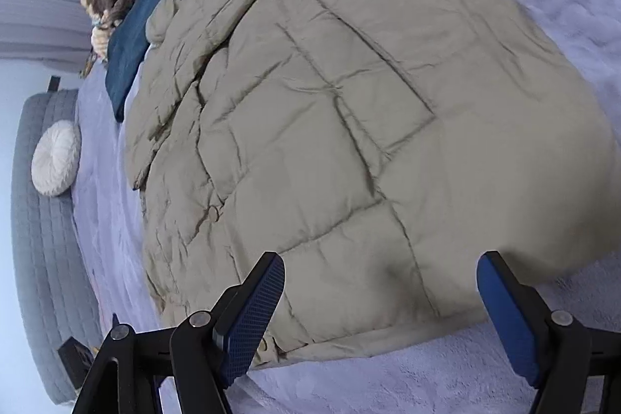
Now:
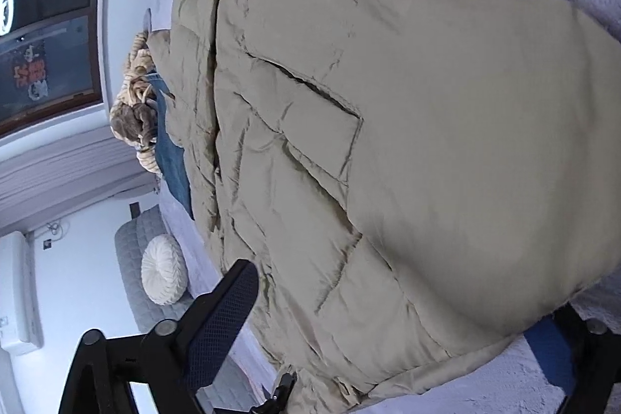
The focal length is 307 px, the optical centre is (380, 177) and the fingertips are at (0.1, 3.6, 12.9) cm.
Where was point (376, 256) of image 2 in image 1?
[394, 221]
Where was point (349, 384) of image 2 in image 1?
[272, 340]
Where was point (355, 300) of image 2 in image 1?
[344, 256]
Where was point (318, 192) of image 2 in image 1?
[355, 152]
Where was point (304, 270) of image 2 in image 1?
[283, 215]
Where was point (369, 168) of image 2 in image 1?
[429, 157]
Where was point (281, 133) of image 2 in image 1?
[337, 87]
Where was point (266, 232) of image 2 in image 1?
[249, 165]
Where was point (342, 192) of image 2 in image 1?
[381, 161]
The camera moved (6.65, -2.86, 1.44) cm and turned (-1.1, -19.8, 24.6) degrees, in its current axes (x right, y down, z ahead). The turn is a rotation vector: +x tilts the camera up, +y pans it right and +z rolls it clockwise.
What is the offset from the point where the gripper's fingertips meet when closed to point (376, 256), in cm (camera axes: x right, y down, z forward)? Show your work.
In image 1: (394, 221)
Lens distortion: small
Without the rotation = (394, 221) rotated by (1.1, 19.8, -24.6) degrees = (521, 184)
Disparity in x = 521 - 376 = 145 px
Pixels from centre = 521 - 380 = 141 px
Depth = (focal length * move right - pixels from centre * move ahead) / disparity = (307 * 6.65 - 141 * 1.44) / 145 = (2041.55 - 203.04) / 145 = 1838.51 / 145 = 12.7 cm
Right of the camera = (x - centre x) * depth / focal length = (376 - 380) * 12.7 / 307 = -0.2 cm
Down from the camera = (y - centre y) * depth / focal length = (256 - 177) * 12.7 / 307 = 3.3 cm
From the fingertips = (right, down, depth) - fingertips = (-0.2, 3.3, 12.7) - (0.1, 3.6, 12.9) = (-0.3, -0.3, -0.2) cm
Between the fingers? yes
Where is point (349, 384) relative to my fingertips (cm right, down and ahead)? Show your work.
In image 1: (272, 340)
Lens distortion: significant, but it mostly cancels in the depth
Without the rotation = (272, 340) rotated by (1.1, 19.8, -24.6) degrees = (452, 336)
Disparity in x = 452 - 349 = 103 px
Pixels from centre = 452 - 380 = 72 px
Depth = (focal length * move right - pixels from centre * move ahead) / disparity = (307 * 6.65 - 72 * 1.44) / 103 = (2041.55 - 103.68) / 103 = 1937.87 / 103 = 18.8 cm
Right of the camera ~ -2.3 cm
Down from the camera ~ 15.3 cm
From the fingertips = (right, down, depth) - fingertips = (-2.3, 15.3, 18.8) - (0.1, 3.6, 12.9) = (-2.4, 11.7, 5.9) cm
Between the fingers? no
